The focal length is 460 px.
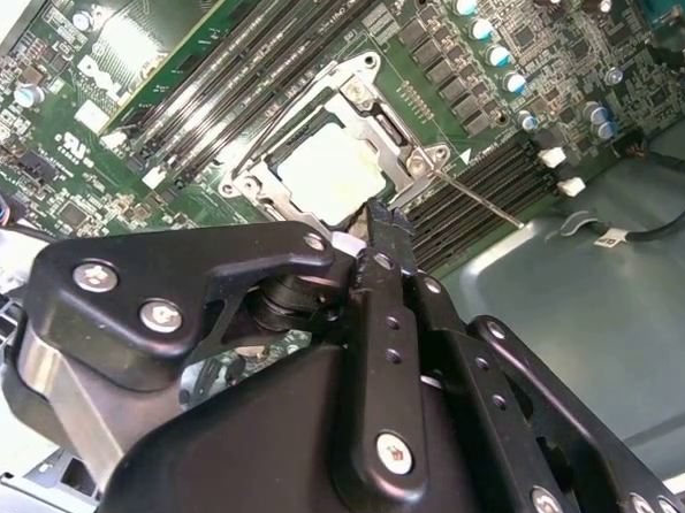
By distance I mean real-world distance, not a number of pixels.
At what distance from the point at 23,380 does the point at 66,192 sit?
0.194 meters

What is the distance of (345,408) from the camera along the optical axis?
7.0cm

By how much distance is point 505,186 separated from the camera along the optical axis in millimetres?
233

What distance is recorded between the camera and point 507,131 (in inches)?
8.65

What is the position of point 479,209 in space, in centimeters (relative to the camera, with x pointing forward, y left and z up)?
(23.9, -7.2, 2.4)

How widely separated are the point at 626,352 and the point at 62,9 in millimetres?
265

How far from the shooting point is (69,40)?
19.8 centimetres

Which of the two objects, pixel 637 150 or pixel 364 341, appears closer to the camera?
pixel 364 341

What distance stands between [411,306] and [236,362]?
0.673ft

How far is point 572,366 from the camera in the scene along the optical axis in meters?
0.178

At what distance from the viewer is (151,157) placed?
0.703 ft

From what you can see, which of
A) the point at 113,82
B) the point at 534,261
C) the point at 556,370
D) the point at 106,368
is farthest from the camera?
the point at 534,261

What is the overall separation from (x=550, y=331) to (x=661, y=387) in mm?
49

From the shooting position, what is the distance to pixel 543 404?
100 mm

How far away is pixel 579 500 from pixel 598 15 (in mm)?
195

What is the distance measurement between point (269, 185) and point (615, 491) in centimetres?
18.6

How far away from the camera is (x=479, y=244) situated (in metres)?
0.252

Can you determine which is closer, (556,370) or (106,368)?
(106,368)

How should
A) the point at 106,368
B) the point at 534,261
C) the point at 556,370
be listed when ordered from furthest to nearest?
the point at 534,261 > the point at 556,370 > the point at 106,368

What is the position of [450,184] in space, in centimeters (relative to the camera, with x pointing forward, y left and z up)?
(23.1, -5.5, 3.7)

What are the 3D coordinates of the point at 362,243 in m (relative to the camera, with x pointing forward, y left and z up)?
(0.138, -0.006, 0.004)

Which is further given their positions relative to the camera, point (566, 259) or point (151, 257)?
point (566, 259)

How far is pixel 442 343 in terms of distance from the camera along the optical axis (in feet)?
0.326
